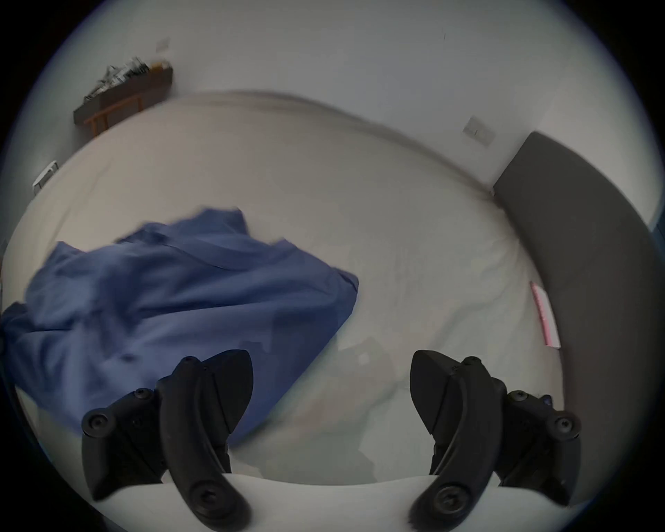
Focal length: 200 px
pixel [427, 393] range from camera - 79mm
pixel [287, 311] ↔ pixel [309, 318] distance - 21mm
pixel [287, 311] observed depth - 168mm
dist pixel [427, 393] to pixel [440, 236] - 336mm
pixel [439, 236] camera range - 345mm
pixel [309, 318]-pixel [437, 321] closer to camera - pixel [309, 318]
pixel [440, 236] distance from lens - 346mm
